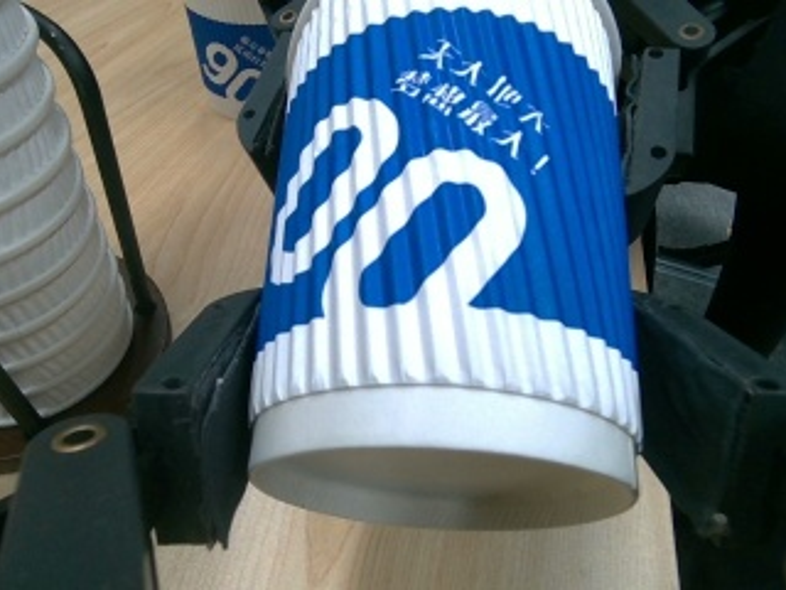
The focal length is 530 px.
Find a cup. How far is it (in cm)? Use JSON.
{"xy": [445, 399], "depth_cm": 5.5}
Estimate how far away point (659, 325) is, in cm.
7.8
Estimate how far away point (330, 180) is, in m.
0.07
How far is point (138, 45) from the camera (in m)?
0.42
